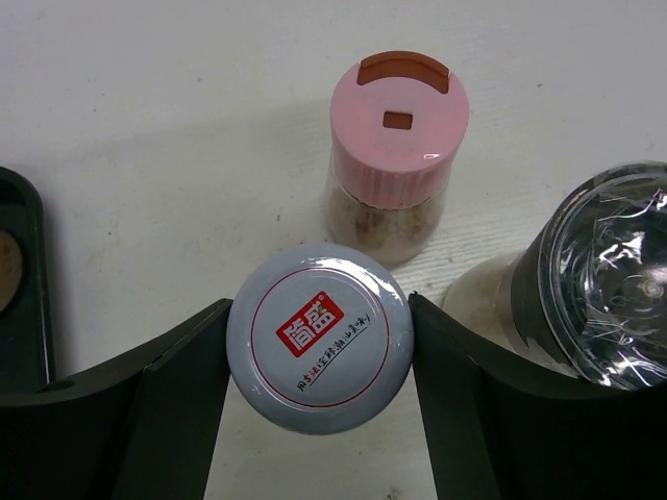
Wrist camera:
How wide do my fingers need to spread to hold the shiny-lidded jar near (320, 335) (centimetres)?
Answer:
The shiny-lidded jar near (320, 335): about 5.7 centimetres.
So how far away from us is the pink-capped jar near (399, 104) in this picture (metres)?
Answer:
The camera is 0.137 metres from the pink-capped jar near (399, 104).
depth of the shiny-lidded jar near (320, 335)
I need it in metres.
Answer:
The shiny-lidded jar near (320, 335) sits about 0.121 metres away.
